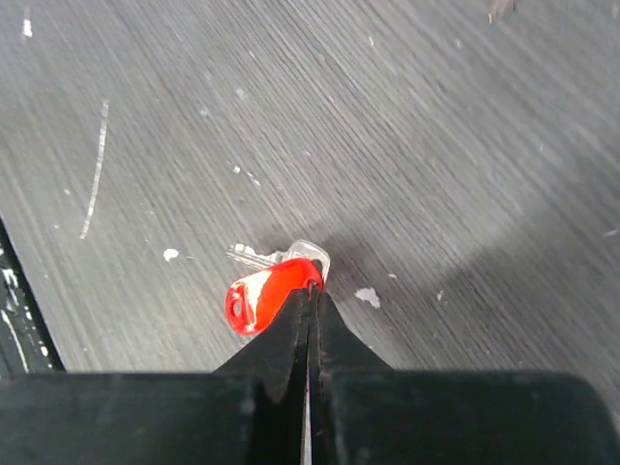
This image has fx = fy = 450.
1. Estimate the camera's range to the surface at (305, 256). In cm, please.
17.9 cm
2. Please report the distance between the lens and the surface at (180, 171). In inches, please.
8.7 in
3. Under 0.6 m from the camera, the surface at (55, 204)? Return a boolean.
true
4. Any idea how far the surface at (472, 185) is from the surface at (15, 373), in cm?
30.8 cm
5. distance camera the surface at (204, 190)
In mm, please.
212 mm
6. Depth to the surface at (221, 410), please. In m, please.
0.033 m
